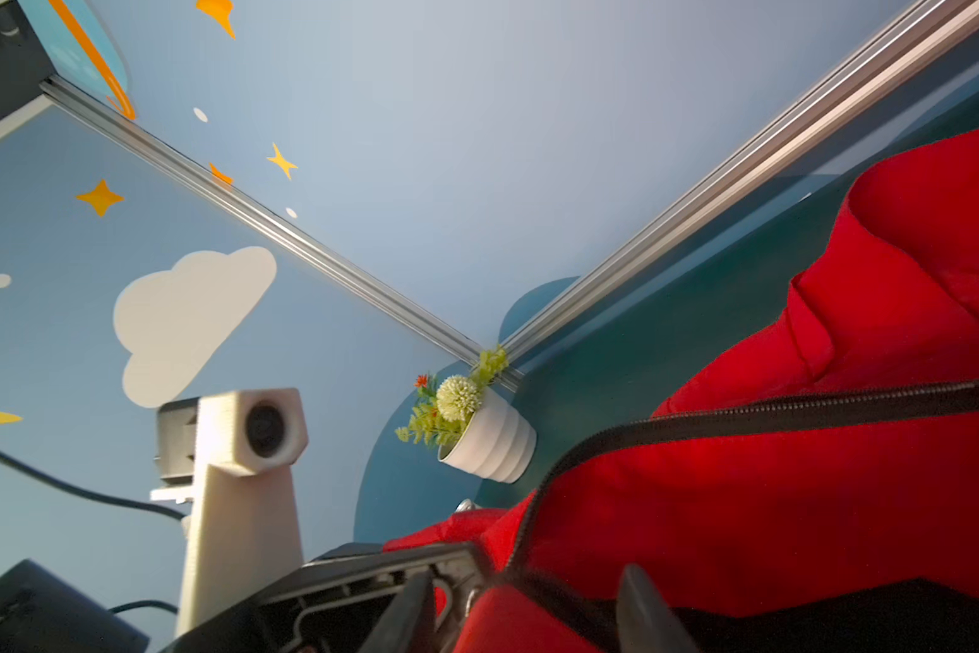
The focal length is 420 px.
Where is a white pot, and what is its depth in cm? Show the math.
Position in the image: (495, 446)
Endpoints: (471, 473), (518, 412)
Span in the image = √((518 - 471)² + (473 - 412)²) = 77 px
Real span ≈ 10.8 cm
Depth = focal length × real span / span in the image = 420 × 10.8 / 77 = 58.9 cm
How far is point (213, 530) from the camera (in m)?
0.150
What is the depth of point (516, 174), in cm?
52.0
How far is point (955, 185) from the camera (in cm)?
23.4
